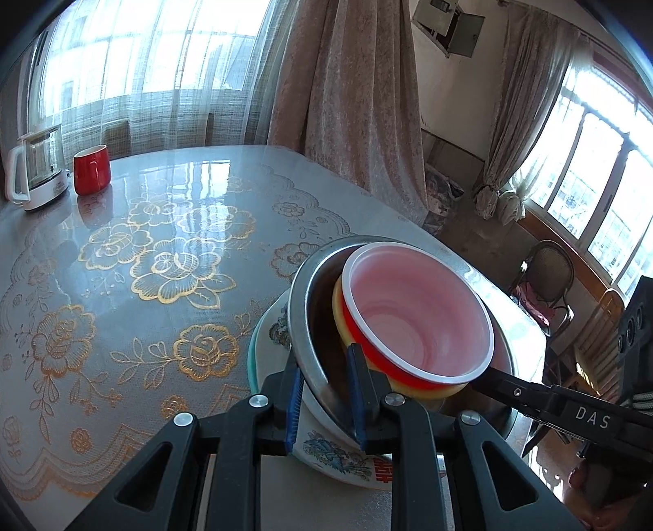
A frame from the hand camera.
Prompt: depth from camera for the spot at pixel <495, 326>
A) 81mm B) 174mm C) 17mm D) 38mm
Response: B

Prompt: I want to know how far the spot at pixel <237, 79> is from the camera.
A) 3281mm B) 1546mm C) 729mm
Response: C

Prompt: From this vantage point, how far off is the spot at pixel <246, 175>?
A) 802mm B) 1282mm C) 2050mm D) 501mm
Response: D

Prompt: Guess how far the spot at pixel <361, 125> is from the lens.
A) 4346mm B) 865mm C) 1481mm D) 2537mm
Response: B

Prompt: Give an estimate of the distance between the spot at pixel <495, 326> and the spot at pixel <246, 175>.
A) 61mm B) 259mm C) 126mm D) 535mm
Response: D

